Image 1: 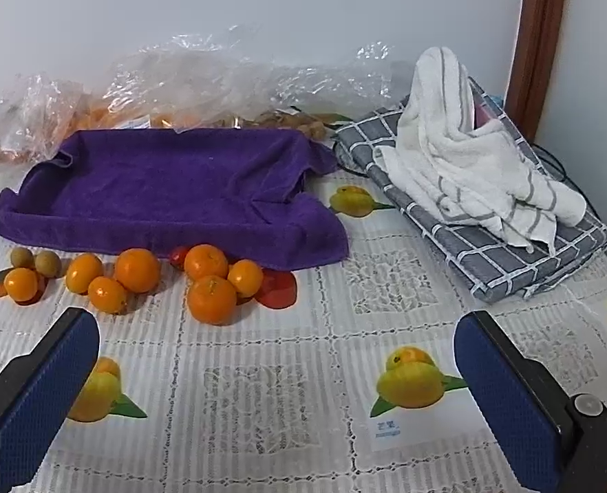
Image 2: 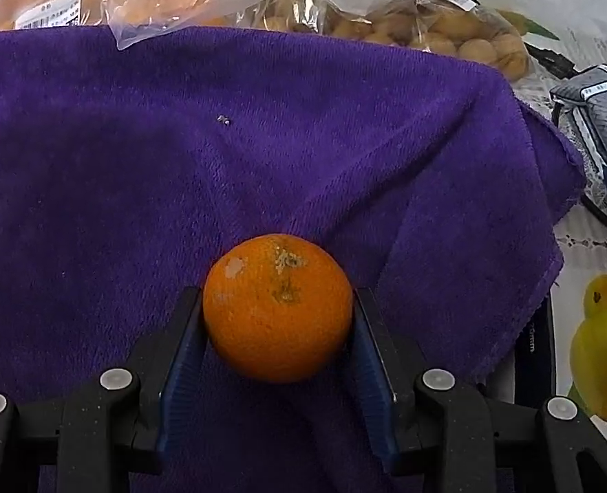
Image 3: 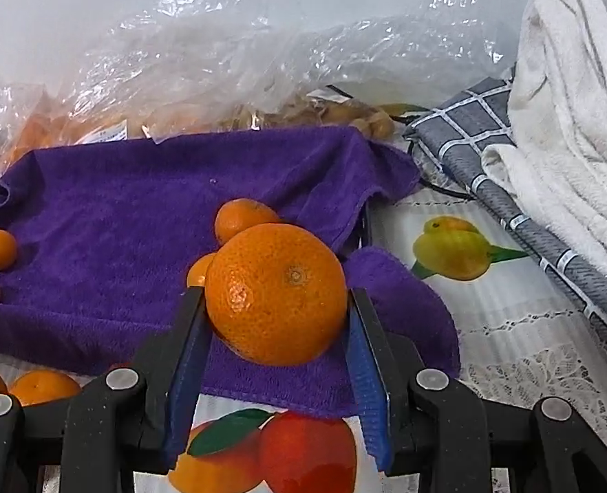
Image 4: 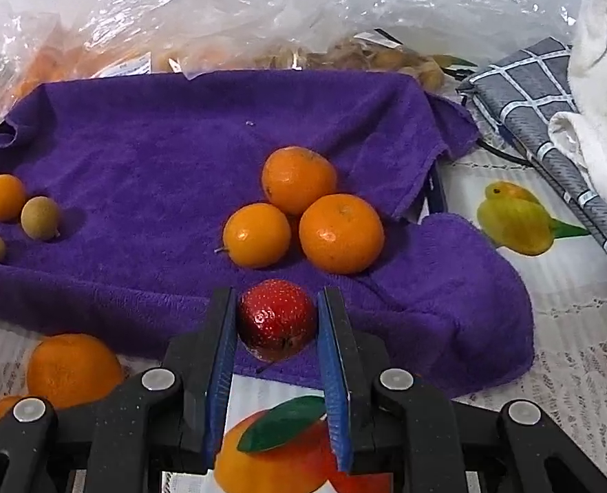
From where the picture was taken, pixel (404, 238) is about 21 centimeters away.
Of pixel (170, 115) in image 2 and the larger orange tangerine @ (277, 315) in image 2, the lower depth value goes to the larger orange tangerine @ (277, 315) in image 2.
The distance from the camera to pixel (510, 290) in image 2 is 12 centimeters.
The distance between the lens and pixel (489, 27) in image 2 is 19 centimeters.
